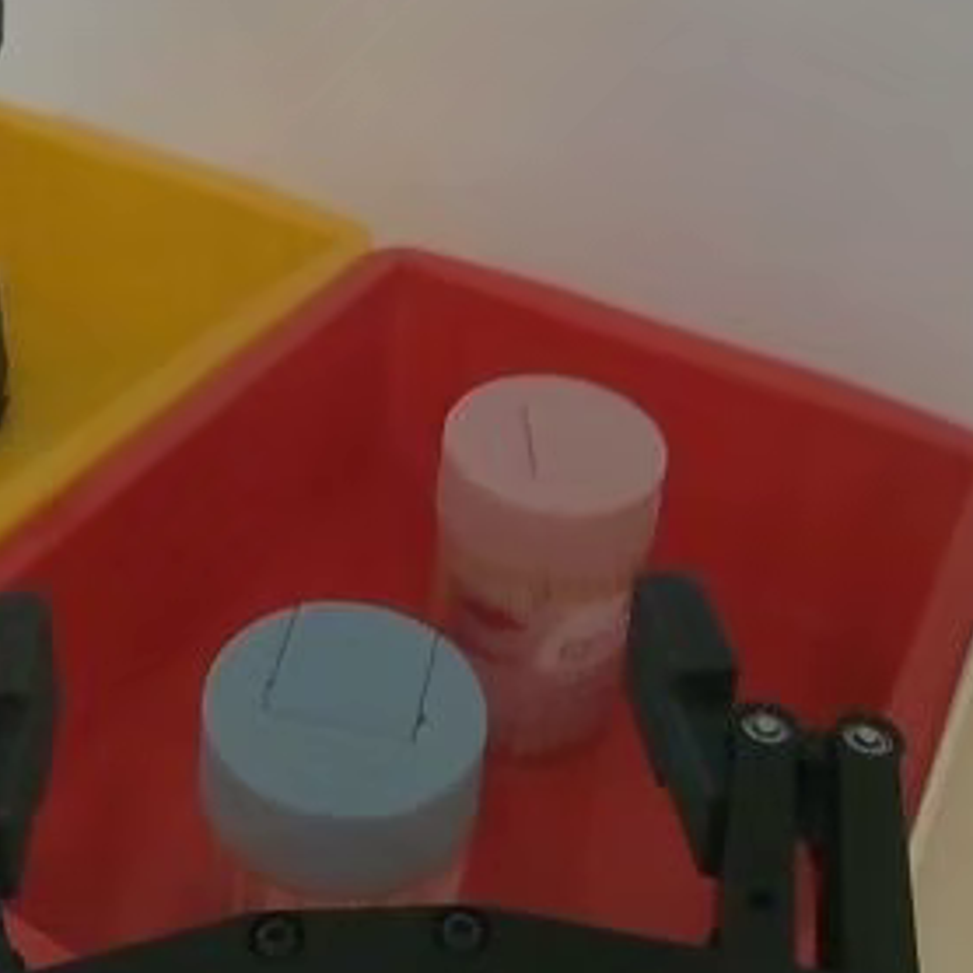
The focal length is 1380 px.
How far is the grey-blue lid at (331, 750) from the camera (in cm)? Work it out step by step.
Real span ≈ 5.0 cm
Opposite edges: (201, 750), (481, 750)
Apparent span = 481 − 201 = 280 px
Distance from the camera = focal length × real span / apparent span = 1380 × 5.0 / 280 = 24.6 cm
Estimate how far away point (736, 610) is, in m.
0.393
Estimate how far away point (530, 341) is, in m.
0.409
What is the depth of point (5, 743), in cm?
15.4
